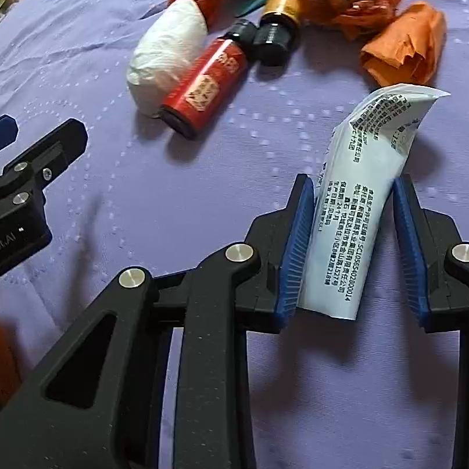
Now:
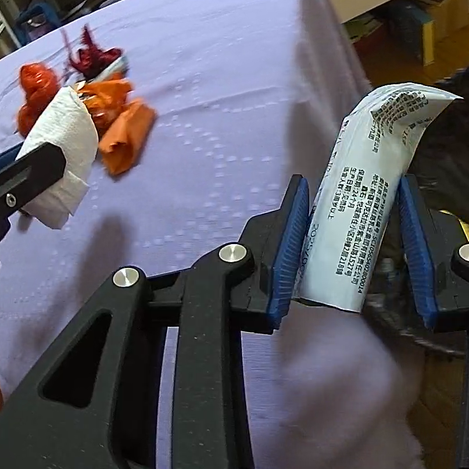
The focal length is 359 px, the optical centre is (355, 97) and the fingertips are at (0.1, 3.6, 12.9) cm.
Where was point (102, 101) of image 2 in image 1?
out of view
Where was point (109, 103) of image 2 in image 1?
out of view
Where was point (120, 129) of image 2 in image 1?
[414, 36]
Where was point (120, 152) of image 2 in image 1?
[412, 68]
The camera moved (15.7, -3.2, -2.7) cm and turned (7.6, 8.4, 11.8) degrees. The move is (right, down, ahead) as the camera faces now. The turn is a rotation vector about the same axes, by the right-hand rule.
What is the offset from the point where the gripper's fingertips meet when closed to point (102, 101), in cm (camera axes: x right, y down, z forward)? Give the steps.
Same point in image 1: out of view, so can't triangulate
Estimated depth ~ 20.7 cm
Right of the camera ~ -17.8 cm
Down from the camera ~ 0.3 cm
From the fingertips = (right, down, depth) - fingertips = (-17.8, 0.3, 20.7) - (0.1, 3.6, 12.9) = (-17.9, -3.3, 7.8) cm
Would the fingertips close on that exact spot? no
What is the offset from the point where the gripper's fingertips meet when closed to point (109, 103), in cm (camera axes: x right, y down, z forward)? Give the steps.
Same point in image 1: out of view, so can't triangulate
Estimated depth ~ 20.8 cm
Right of the camera ~ -17.2 cm
Down from the camera ~ 0.4 cm
From the fingertips = (right, down, depth) - fingertips = (-17.2, 0.4, 20.8) - (0.1, 3.6, 12.9) = (-17.3, -3.2, 7.9) cm
Would the fingertips close on that exact spot? no
